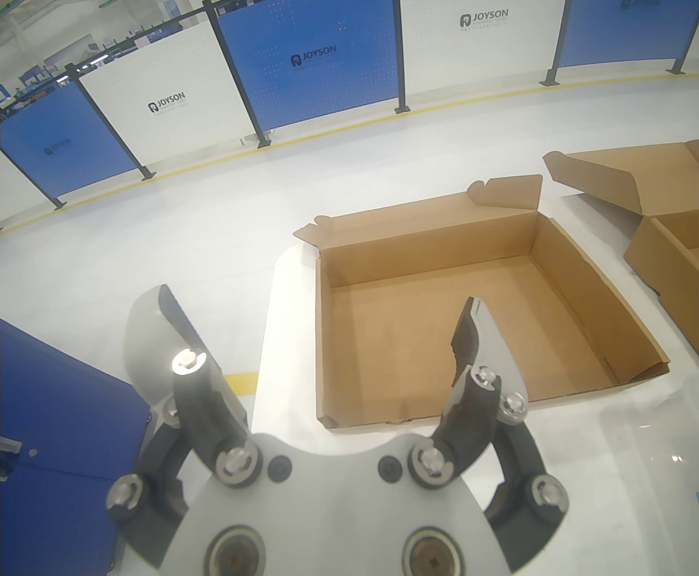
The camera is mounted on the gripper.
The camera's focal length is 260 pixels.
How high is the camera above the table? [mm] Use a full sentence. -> The lens's height over the table is 313 millimeters.
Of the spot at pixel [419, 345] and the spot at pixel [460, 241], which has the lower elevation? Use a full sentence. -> Of the spot at pixel [419, 345] and the spot at pixel [460, 241], the spot at pixel [419, 345] is lower.
